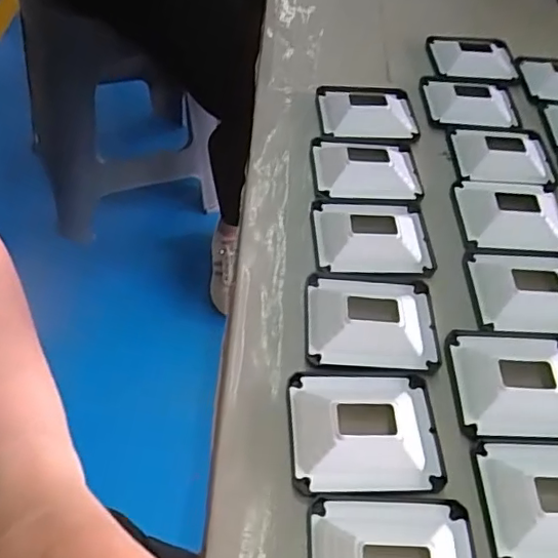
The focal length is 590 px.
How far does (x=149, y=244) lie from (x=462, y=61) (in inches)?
39.65

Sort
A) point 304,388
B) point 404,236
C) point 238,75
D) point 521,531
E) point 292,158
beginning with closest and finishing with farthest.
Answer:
1. point 521,531
2. point 304,388
3. point 404,236
4. point 292,158
5. point 238,75

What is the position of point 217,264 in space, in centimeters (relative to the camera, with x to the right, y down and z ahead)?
(-13.3, -3.2, 129.3)

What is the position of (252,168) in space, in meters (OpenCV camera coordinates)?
(-0.020, -0.084, 0.454)

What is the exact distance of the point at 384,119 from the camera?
487mm

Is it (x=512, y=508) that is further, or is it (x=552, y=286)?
(x=552, y=286)

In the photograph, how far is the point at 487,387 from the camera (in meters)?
0.337

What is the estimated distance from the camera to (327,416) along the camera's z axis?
1.021ft

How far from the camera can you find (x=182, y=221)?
142.9 cm

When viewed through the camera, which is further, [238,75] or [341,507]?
[238,75]

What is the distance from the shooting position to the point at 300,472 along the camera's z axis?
30.3 cm

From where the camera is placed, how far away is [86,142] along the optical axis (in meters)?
1.293

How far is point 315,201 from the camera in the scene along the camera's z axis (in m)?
0.434

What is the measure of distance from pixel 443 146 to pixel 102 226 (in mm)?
1145

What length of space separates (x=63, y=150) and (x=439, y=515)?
127.2cm

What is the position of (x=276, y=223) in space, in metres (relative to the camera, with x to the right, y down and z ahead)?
(-0.002, -0.040, 0.421)

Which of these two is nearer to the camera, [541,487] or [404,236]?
[541,487]

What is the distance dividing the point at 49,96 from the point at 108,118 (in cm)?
56.3

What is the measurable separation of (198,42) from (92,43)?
0.198 m

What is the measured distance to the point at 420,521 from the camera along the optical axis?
29.3 cm

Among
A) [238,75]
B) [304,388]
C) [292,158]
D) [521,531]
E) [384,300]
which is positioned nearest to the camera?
[521,531]

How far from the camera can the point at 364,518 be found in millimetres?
293

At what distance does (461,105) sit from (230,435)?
35.9 cm
